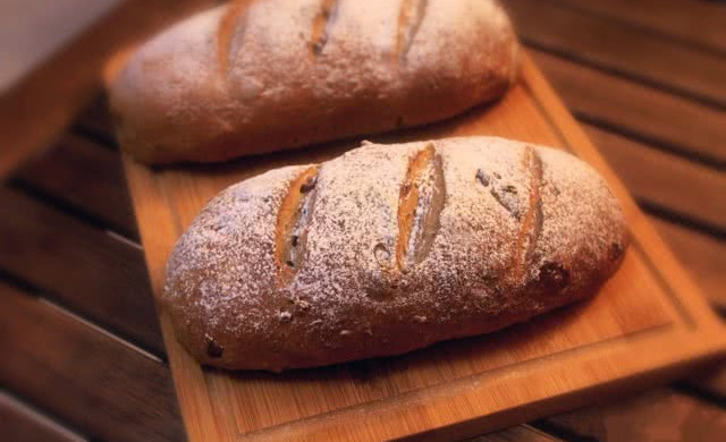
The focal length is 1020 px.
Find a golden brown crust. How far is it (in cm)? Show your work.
Location: (363, 253)
Edges: (162, 297), (618, 209)
Size in pixels = sqrt((618 - 162)^2 + (297 - 209)^2) = 464 px
Real size ≈ 23.0 cm
Distance = focal length * real size / size in pixels = 1020 * 23.0 / 464 = 50.6 cm
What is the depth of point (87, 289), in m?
0.59
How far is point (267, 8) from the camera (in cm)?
61.5
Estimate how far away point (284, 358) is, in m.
0.50
